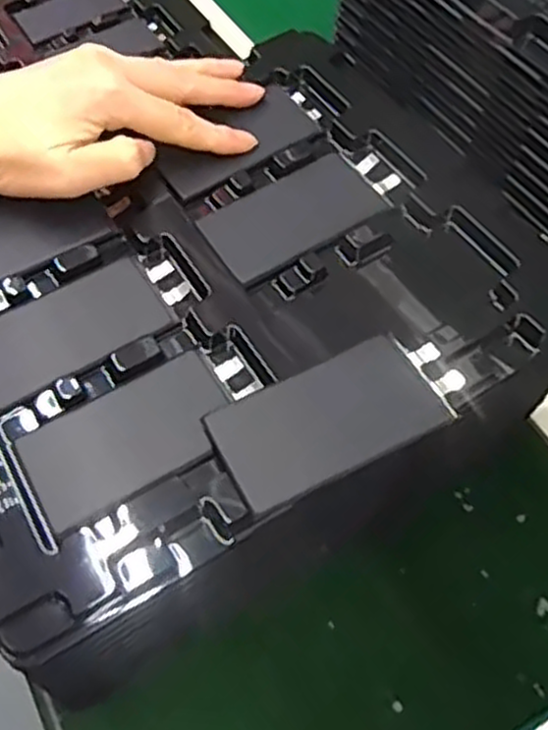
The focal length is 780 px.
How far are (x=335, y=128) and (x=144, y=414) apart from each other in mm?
180

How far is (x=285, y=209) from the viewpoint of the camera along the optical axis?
14.44 inches

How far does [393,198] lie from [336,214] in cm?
3.1

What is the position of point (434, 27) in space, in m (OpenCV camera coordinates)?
(0.087, -0.181, 0.408)

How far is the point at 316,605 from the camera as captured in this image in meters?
0.42

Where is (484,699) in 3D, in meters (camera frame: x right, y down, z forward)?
(0.094, 0.149, 0.407)

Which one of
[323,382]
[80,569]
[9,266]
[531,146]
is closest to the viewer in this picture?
[80,569]

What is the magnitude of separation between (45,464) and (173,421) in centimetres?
5.2

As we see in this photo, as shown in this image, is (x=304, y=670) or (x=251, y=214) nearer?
(x=251, y=214)

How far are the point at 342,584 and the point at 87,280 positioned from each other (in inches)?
7.91

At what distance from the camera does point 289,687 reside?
40.7 cm

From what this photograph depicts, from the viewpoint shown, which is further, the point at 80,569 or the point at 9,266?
the point at 9,266

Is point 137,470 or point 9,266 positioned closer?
point 137,470

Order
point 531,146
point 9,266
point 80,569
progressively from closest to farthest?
1. point 80,569
2. point 9,266
3. point 531,146

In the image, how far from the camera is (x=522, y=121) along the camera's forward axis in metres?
0.39

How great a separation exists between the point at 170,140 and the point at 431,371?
0.16 meters

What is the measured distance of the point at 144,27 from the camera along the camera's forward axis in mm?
565

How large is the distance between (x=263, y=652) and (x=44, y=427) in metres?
0.17

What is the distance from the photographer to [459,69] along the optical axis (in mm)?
408

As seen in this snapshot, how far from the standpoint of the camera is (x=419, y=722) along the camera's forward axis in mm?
402

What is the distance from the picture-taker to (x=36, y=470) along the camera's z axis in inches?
11.77

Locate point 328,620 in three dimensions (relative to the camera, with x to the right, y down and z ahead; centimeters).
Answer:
(2.4, 12.2, 41.7)

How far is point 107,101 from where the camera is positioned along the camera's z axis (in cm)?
33.6
